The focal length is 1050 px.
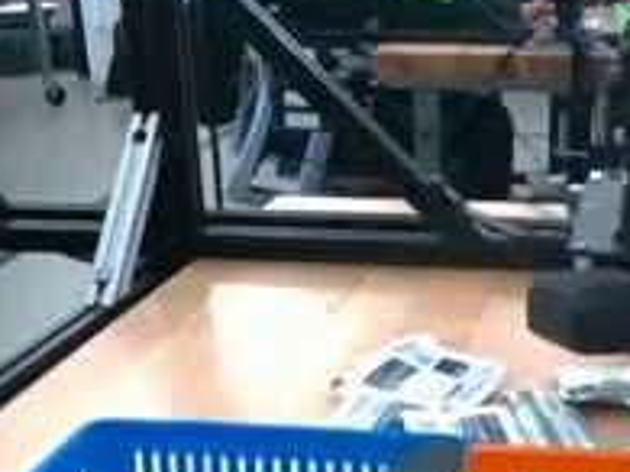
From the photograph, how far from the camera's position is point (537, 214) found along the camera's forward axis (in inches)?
31.42

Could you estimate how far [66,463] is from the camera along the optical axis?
401 millimetres

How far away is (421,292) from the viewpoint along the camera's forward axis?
2.334 ft

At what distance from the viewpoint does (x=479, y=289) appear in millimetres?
712

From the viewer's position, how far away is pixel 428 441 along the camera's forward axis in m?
0.384

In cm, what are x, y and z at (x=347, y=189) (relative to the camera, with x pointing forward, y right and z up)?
(90.2, 3.1, 3.8)

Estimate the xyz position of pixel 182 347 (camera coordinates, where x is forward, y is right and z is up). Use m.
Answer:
(0.651, -0.075, -0.068)

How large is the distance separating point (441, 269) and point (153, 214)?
20.8cm

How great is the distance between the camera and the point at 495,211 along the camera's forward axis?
0.810 m

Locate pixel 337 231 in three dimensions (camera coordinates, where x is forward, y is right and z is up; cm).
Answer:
(80.2, 2.0, 0.2)

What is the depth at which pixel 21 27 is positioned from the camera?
4.643m

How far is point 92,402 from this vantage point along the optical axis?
0.584 meters

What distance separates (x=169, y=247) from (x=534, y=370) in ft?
1.060

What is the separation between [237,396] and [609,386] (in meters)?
0.198

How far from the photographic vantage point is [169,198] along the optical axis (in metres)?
0.797
